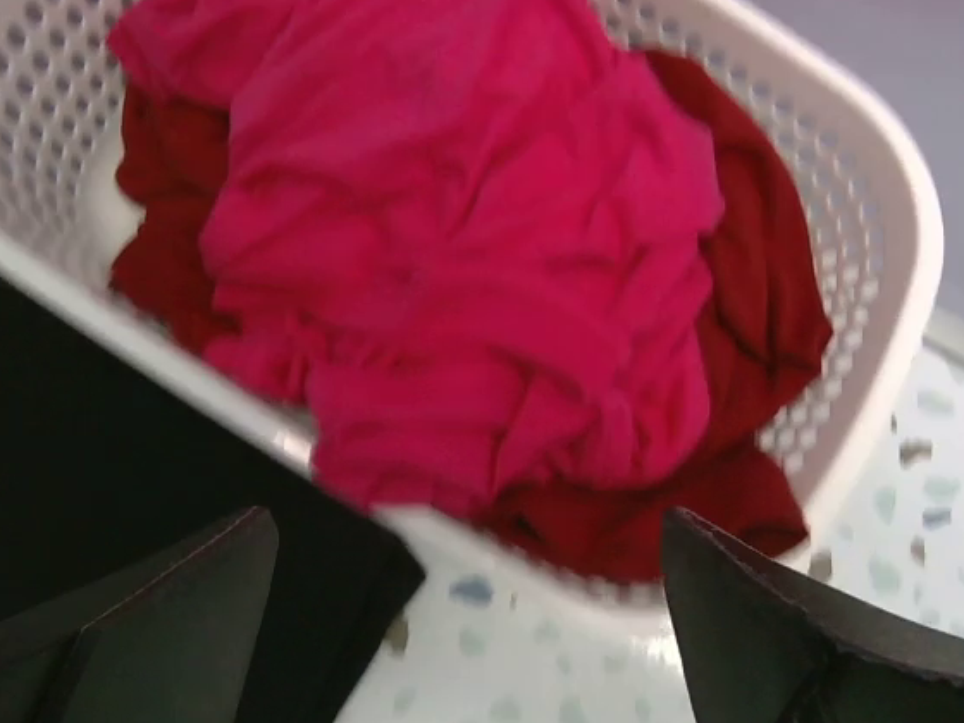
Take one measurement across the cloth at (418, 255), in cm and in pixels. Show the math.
Actual size ≈ 18.4 cm
Edges: (203, 255), (699, 255)
Size in the image = 699 - 203 = 496 px
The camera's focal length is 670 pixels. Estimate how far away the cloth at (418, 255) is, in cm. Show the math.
Depth = focal length · actual size / size in the image = 670 · 18.4 / 496 = 24.9 cm
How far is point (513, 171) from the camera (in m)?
0.229
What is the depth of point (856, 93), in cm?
25.9
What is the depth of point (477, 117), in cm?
23.2
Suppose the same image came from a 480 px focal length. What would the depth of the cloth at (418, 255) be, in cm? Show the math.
Depth = focal length · actual size / size in the image = 480 · 18.4 / 496 = 17.8 cm
